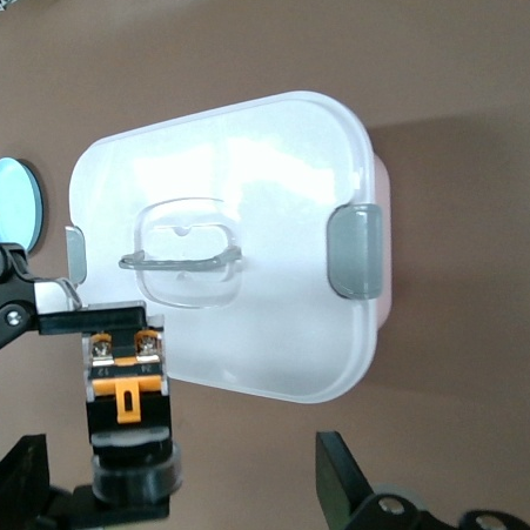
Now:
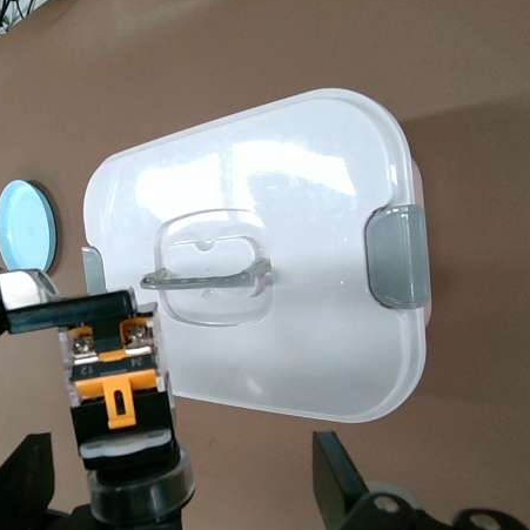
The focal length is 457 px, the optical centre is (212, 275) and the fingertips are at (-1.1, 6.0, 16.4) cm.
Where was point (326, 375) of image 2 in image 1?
[284, 358]
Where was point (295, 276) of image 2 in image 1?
[263, 265]
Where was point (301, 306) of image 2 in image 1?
[266, 292]
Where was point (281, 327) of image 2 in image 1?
[247, 311]
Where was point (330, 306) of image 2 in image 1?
[292, 293]
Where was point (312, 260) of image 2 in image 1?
[278, 250]
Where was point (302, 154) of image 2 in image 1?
[276, 151]
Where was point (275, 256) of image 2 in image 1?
[246, 245]
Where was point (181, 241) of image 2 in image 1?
[160, 226]
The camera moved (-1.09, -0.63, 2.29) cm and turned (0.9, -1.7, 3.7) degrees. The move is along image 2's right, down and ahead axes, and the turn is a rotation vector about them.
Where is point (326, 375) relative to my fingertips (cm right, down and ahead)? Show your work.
Same point in image 1: (284, 358)
Lens distortion: small
Without the rotation = (284, 358) rotated by (-0.9, 1.7, -3.7) degrees = (304, 361)
Shift in x = 304 - 326 = -22 px
Pixels from centre = 304 - 212 = 92 px
Depth = (focal length * move right - pixels from centre * move ahead) / shift = (457 * (-1.09) - 92 * 2.29) / (-22) = (-498.13 - 210.68) / (-22) = -708.81 / (-22) = 32.2 cm
Right of the camera = (x - centre x) * depth / focal length = (326 - 212) * 32.2 / 457 = 8.0 cm
Down from the camera = (y - centre y) * depth / focal length = (375 - 275) * 32.2 / 457 = 7.0 cm
From the fingertips = (right, down, depth) - fingertips = (8.0, 7.0, 32.2) - (-1.1, 6.0, 16.4) = (9.1, 1.0, 15.8) cm
Between the fingers? no
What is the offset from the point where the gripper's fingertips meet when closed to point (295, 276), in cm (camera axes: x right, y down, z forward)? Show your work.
Same point in image 1: (263, 265)
Lens distortion: small
Without the rotation = (263, 265) rotated by (-0.9, 1.7, -3.7) degrees = (276, 268)
Shift in x = 276 - 295 = -19 px
Pixels from centre = 276 - 212 = 64 px
Depth = (focal length * move right - pixels from centre * move ahead) / shift = (457 * (-1.09) - 64 * 2.29) / (-19) = (-498.13 - 146.56) / (-19) = -644.69 / (-19) = 33.9 cm
Right of the camera = (x - centre x) * depth / focal length = (295 - 212) * 33.9 / 457 = 6.2 cm
Down from the camera = (y - centre y) * depth / focal length = (276 - 275) * 33.9 / 457 = 0.1 cm
From the fingertips = (right, down, depth) - fingertips = (6.2, 0.1, 33.9) - (-1.1, 6.0, 16.4) = (7.3, -5.9, 17.5) cm
Between the fingers? no
